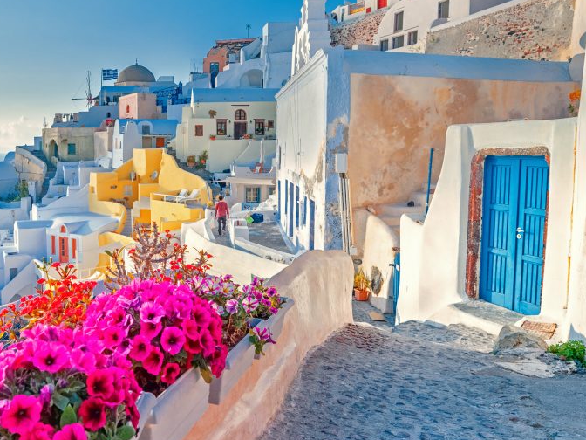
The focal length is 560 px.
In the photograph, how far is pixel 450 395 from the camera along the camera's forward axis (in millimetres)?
4672

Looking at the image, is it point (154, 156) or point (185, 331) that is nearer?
point (185, 331)

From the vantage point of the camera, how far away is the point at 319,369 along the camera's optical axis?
4836 mm

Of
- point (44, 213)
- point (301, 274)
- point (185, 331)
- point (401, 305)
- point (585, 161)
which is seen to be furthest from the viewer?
point (44, 213)

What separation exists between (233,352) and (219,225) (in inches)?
664

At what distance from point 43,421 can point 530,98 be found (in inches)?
493

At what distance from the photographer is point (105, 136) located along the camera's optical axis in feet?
153

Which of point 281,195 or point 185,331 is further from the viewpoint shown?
point 281,195

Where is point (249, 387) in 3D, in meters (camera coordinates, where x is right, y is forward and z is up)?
(-0.27, 3.36, -0.98)

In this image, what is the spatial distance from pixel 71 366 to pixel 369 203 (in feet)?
35.2

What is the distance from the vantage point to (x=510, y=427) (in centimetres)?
416

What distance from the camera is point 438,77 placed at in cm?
1173

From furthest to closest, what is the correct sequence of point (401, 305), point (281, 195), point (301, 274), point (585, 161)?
point (281, 195) > point (401, 305) > point (585, 161) > point (301, 274)

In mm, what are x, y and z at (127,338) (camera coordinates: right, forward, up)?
(-728, 2388, -518)

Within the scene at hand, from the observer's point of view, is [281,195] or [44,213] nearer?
[281,195]

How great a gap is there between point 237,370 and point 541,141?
527cm

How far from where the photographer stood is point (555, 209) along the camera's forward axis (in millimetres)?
6721

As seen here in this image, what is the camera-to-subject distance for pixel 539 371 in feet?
17.8

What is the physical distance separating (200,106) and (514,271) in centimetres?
2904

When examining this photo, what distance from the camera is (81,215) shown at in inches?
1201

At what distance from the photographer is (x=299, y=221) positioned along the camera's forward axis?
1484cm

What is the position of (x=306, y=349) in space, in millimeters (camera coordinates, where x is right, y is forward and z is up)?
(78, 4980, -1100)

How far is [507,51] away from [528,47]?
64 cm
